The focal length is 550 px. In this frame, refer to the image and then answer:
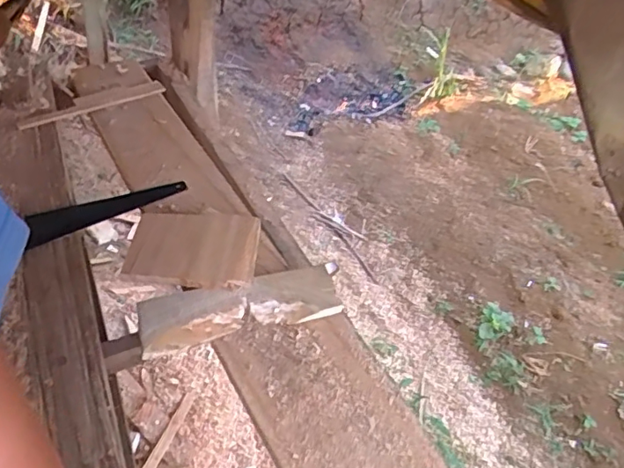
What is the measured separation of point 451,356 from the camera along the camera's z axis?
229.3cm

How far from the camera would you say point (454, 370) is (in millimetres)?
2264

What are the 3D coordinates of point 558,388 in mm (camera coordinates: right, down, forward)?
(966, 607, 2201)

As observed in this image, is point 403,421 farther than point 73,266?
No

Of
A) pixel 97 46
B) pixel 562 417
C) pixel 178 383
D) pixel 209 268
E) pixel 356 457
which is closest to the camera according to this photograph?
pixel 356 457

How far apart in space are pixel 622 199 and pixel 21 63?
1244 millimetres

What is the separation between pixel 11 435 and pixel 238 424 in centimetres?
130.3

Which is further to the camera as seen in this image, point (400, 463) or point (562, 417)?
point (562, 417)

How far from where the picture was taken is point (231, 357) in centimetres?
76.3

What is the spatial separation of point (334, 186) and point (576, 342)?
50.40 inches

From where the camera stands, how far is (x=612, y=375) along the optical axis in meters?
2.219

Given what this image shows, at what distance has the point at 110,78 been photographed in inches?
51.29

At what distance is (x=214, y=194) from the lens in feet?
3.291

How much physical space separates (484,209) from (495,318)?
723mm

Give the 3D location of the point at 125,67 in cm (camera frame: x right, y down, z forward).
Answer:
(-45.5, -40.6, 132.6)

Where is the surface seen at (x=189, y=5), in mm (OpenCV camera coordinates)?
(-282, -525, 1258)

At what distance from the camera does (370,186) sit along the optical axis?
2.836 meters

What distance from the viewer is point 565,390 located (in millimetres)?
2196

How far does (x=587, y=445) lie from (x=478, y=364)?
1.535 feet

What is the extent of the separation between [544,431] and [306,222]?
1.311 meters

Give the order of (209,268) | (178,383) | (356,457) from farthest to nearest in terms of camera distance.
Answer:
(178,383) > (209,268) > (356,457)

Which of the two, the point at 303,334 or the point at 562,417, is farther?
the point at 562,417

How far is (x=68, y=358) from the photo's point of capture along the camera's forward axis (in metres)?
0.739
